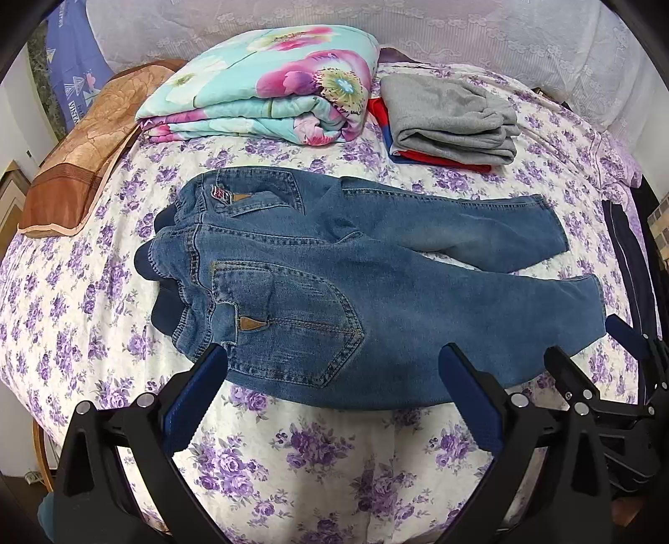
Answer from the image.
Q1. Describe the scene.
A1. A pair of blue jeans is laid out on a bed covered with a white and purple floral sheet. Behind it are a brown pillow, a folded floral quilt and a small stack of folded cloth. Black gripper jaws reach in from the bottom of the view.

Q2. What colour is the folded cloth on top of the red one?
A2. The folded cloth on top of the red one is grey.

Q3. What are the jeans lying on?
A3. The jeans are lying on a bed with a floral sheet.

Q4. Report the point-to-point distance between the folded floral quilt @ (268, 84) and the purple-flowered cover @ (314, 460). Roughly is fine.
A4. Looks like 19 in.

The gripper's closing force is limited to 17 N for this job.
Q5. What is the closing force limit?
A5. The closing force limit is 17 N.

